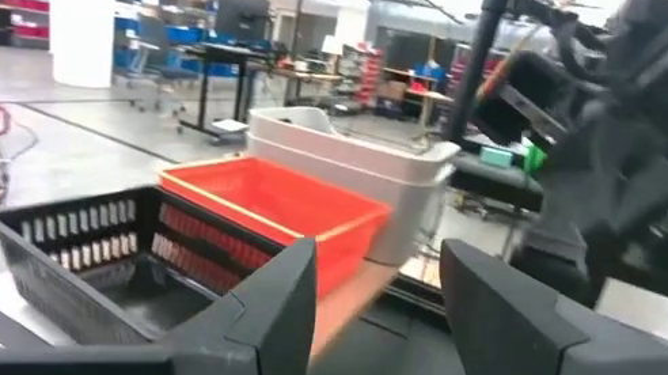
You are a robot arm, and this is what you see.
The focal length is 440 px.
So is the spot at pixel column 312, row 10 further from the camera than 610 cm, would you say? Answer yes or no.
No.
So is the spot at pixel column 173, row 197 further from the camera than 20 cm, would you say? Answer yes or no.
Yes.
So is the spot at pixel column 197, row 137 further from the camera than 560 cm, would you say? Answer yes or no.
No.
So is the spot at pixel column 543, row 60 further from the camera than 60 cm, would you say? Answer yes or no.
No.
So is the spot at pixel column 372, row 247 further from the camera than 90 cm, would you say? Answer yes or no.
No.
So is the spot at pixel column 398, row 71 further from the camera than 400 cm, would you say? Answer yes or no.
Yes.
